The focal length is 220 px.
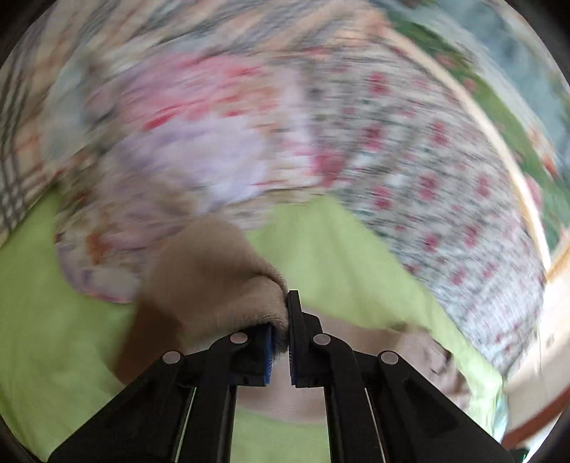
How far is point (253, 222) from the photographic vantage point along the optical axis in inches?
12.05

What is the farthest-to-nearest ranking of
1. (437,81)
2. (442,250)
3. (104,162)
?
(442,250) > (437,81) > (104,162)

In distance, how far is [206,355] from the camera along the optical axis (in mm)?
66

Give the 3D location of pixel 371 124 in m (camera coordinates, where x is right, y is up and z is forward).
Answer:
(0.177, 0.225, 0.361)

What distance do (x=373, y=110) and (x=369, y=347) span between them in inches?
16.32

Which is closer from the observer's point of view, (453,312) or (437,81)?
(437,81)

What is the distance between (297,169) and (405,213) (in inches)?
9.63

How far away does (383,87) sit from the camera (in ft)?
1.043

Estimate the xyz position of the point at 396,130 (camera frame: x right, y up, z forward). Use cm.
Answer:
(22.3, 21.1, 34.6)

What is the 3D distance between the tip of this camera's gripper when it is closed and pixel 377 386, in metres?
0.082

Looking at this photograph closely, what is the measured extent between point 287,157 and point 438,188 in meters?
0.309

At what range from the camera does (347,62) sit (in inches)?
12.40

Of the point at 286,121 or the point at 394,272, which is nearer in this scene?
the point at 286,121

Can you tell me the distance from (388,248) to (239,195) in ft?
1.103

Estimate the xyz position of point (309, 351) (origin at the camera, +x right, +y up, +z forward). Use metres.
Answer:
(0.010, -0.041, 0.072)

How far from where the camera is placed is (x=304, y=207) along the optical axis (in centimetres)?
38.1

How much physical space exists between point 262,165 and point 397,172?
27.3 centimetres

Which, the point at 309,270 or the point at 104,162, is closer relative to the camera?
the point at 104,162

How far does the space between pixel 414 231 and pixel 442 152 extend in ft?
0.589

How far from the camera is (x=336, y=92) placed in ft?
1.159

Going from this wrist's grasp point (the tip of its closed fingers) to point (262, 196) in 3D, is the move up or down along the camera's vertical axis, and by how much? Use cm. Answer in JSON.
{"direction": "up", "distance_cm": 10.1}

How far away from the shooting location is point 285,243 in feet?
1.032

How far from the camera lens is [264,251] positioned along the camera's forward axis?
288 mm

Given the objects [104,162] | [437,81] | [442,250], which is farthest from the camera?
[442,250]

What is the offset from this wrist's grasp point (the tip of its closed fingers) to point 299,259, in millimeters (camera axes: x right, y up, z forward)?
(26, 6, 180)

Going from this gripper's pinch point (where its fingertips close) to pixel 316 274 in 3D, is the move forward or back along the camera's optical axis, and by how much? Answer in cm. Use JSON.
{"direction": "forward", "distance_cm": 18.1}

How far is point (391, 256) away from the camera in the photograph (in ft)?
1.416
